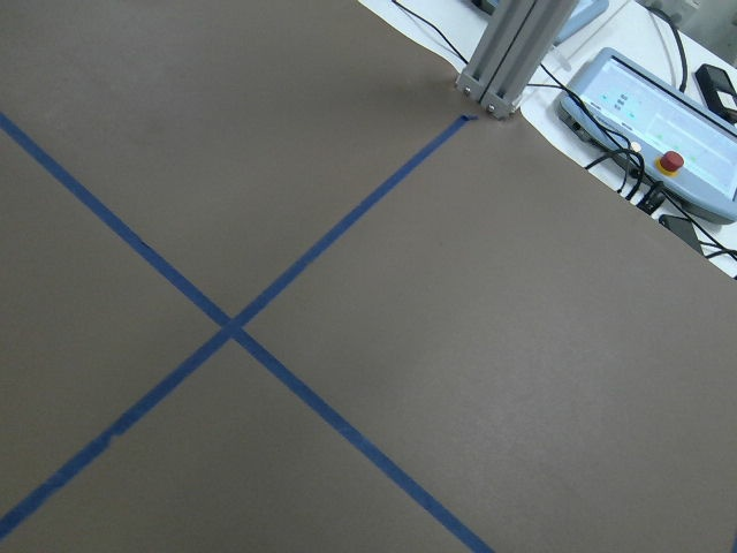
> Would the surface at (663, 507) be more than 20 centimetres from the camera in this shot?
yes
> What distance separates the surface at (120, 75) from the camera, in centimetres? No need to be exact. Write numbers in words.
forty-eight centimetres
> Estimate depth: the surface at (324, 353). [centimetres] No need to be exact. Write numbers in words.
forty centimetres
> whats closer to the camera the surface at (628, 68) or the surface at (154, 430)
the surface at (154, 430)
